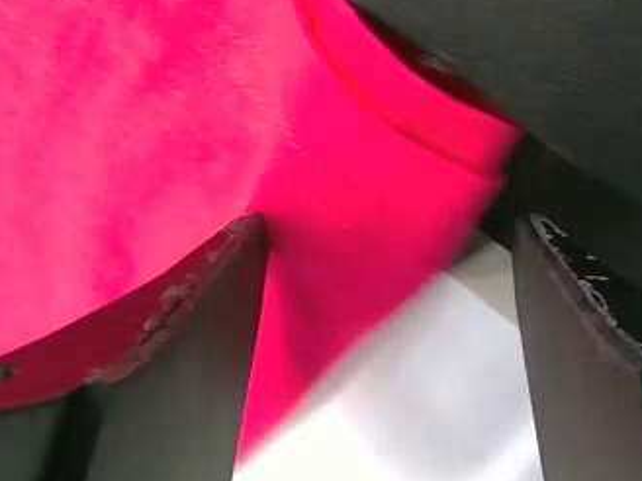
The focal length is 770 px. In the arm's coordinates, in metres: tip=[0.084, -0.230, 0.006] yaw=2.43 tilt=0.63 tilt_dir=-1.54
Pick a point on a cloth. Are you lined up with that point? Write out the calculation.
Cloth: at (44, 69)
Where the gripper would land if lowered straight down: (386, 239)
Error right in the image ≈ -0.074 m
Error up in the image ≈ 0.027 m
Image right, in the arm's axes = (cos(yaw), sin(yaw)) = (cos(2.43), sin(2.43)) = (-0.757, 0.653)
Image up, in the arm's axes = (-sin(yaw), cos(yaw)) = (-0.653, -0.757)
Move = error right · image right + error up · image up = -0.074 · (-0.757, 0.653) + 0.027 · (-0.653, -0.757) = (0.038, -0.069) m
New position = tip + move = (0.084, -0.230) + (0.038, -0.069) = (0.122, -0.299) m
Distance to move = √(0.038² + (-0.069)²) = 0.079 m
Lined up (within 0.02 m)? 0.079 ≥ 0.02, so no
